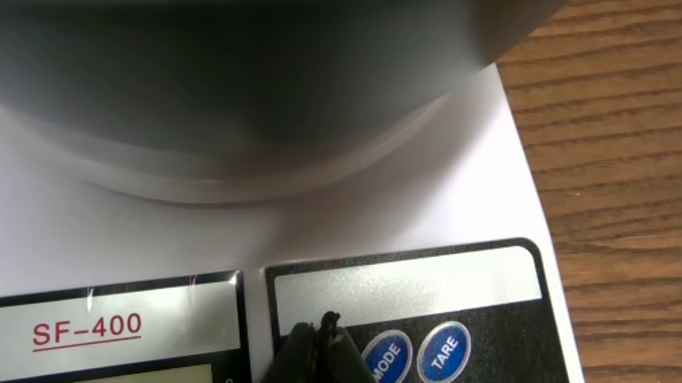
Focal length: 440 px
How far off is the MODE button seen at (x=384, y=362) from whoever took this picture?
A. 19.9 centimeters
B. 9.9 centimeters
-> B
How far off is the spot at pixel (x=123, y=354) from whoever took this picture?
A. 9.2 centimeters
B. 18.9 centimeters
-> A
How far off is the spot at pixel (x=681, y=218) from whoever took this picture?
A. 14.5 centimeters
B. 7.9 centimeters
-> A
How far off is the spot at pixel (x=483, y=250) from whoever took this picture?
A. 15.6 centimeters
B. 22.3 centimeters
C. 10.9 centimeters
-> C
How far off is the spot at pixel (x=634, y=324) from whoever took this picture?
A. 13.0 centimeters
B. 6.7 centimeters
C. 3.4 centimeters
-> A
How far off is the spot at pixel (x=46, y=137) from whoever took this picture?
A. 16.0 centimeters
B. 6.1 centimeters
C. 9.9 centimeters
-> C
